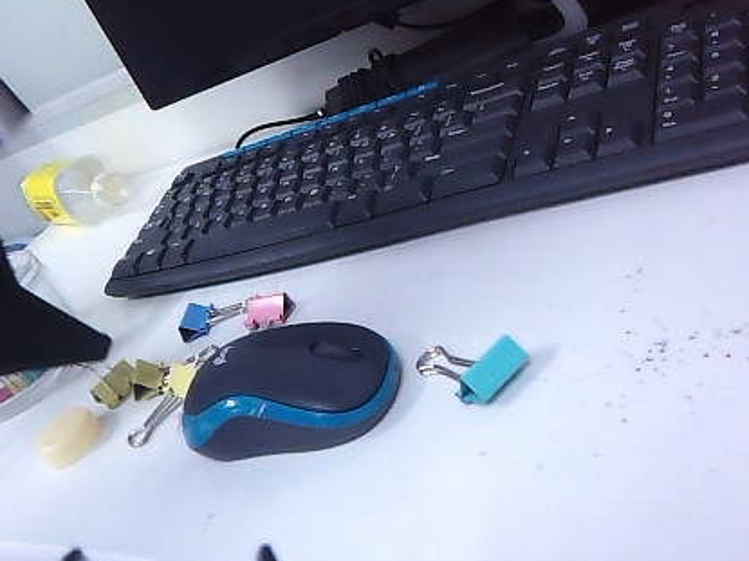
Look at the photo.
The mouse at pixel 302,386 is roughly 5.0 cm across.
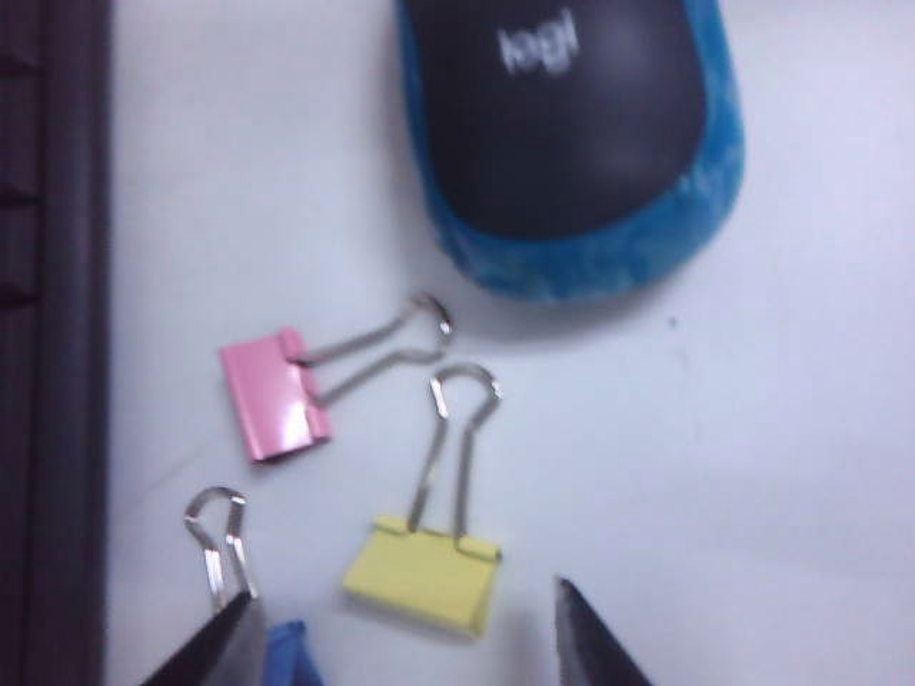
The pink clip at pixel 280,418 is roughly 1.7 cm across.
